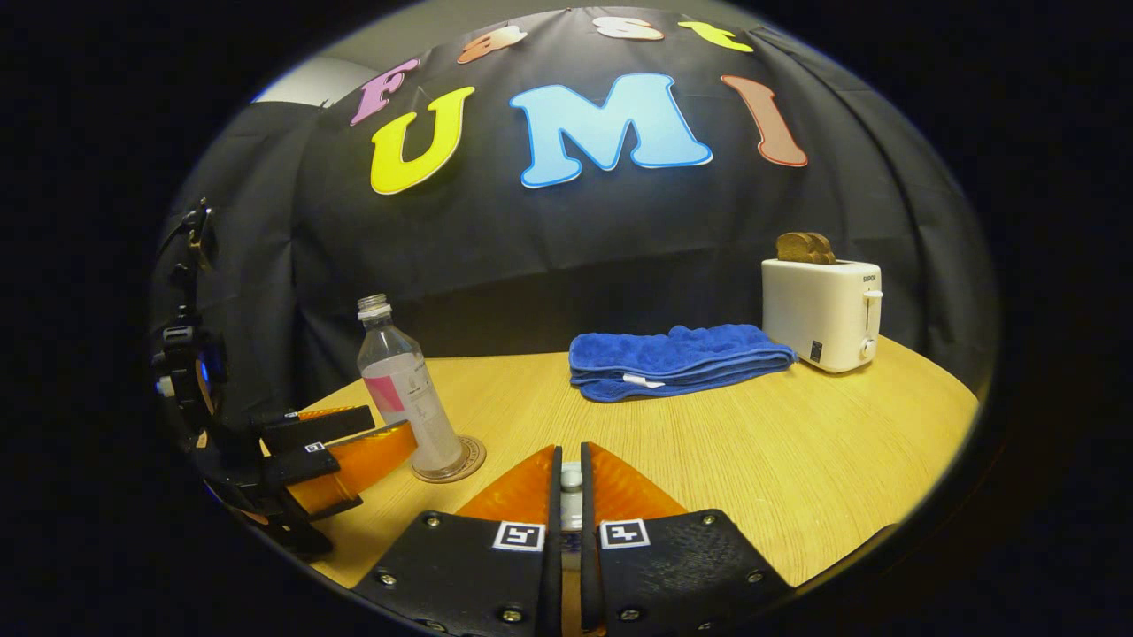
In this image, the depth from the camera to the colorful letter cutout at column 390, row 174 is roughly 539 mm.
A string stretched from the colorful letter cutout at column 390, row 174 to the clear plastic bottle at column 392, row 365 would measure 692 mm.
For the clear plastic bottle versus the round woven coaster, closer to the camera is the clear plastic bottle.
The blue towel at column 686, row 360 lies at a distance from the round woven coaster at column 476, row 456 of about 307 mm.
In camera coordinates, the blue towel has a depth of 377 mm.
